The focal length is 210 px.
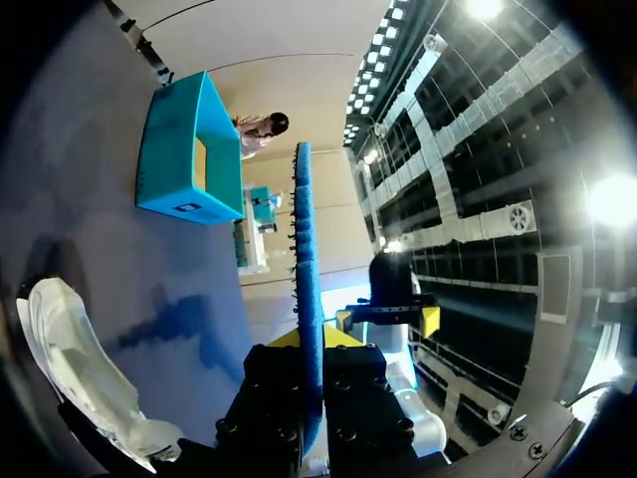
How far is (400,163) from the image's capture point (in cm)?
547.0

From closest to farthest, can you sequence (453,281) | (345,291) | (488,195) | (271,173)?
(345,291) → (271,173) → (488,195) → (453,281)

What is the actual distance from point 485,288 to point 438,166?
2.974 m

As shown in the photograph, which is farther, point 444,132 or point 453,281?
point 453,281

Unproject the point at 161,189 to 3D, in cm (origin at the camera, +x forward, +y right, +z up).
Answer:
(29.0, -27.3, 9.6)

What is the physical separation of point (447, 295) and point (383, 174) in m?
4.155

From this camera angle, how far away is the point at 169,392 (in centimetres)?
25.6

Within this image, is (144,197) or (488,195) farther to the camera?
(488,195)

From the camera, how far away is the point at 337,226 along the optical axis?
2.441 metres

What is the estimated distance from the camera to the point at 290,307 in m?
2.151

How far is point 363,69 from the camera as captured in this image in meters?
4.017

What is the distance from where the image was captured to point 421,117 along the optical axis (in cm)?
403.2

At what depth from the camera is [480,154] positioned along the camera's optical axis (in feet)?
10.073

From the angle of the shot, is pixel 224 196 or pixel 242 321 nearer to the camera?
pixel 224 196

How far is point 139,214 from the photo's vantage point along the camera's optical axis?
0.297 meters

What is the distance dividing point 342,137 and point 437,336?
5.487 m

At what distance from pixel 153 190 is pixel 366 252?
2275 millimetres

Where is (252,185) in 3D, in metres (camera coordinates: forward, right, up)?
(1.830, -0.592, 0.540)

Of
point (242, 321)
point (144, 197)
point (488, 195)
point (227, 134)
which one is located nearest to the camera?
point (144, 197)

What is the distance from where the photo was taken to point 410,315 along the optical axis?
266 millimetres

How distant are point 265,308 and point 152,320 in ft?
6.335

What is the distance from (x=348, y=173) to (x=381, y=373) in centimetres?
279.7

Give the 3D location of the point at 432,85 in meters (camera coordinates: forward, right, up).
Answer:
(3.349, 2.755, 3.780)
